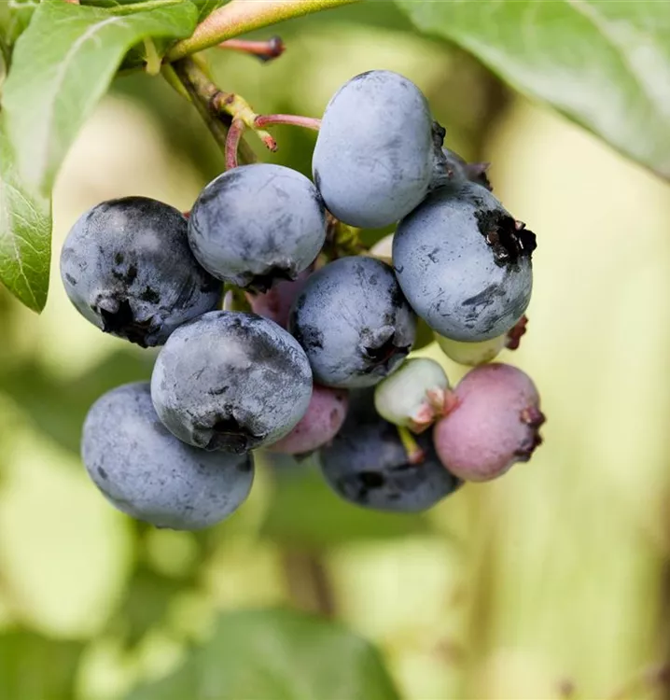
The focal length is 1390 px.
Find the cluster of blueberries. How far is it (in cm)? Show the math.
Location: (311, 321)
Edges: (87, 418), (531, 243)
Apparent size = √((531 − 87)² + (418 − 243)²) = 477 px
Real size ≈ 4.2 cm
Depth = focal length × real size / apparent size = 1390 × 4.2 / 477 = 12.2 cm
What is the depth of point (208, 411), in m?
0.12
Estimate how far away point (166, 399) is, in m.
0.12
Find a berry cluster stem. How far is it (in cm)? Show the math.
Location: (202, 102)
Edges: (175, 62), (248, 162)
Apparent size = √((248 − 175)² + (162 − 62)²) = 124 px
Real size ≈ 1.1 cm
Depth = focal length × real size / apparent size = 1390 × 1.1 / 124 = 12.3 cm
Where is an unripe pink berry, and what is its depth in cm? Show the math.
Location: (490, 423)
Edges: (457, 476), (521, 371)
Apparent size = √((521 − 457)² + (476 − 371)²) = 123 px
Real size ≈ 1.2 cm
Depth = focal length × real size / apparent size = 1390 × 1.2 / 123 = 13.6 cm
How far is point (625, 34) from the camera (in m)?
0.11
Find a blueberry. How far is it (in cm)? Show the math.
Location: (158, 465)
Edges: (87, 420), (232, 511)
Apparent size = √((232 − 87)² + (511 − 420)²) = 171 px
Real size ≈ 1.6 cm
Depth = focal length × real size / apparent size = 1390 × 1.6 / 171 = 13.0 cm
